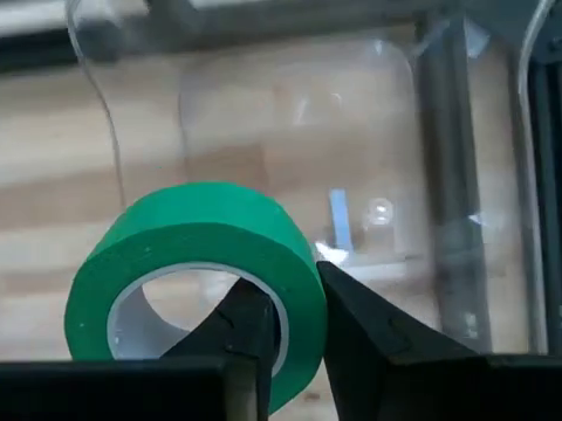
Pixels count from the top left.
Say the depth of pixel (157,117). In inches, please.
9.3
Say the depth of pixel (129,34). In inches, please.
8.8
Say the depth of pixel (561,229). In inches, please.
9.1
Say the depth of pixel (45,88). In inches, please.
9.2
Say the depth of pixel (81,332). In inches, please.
3.3
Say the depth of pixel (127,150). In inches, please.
9.3
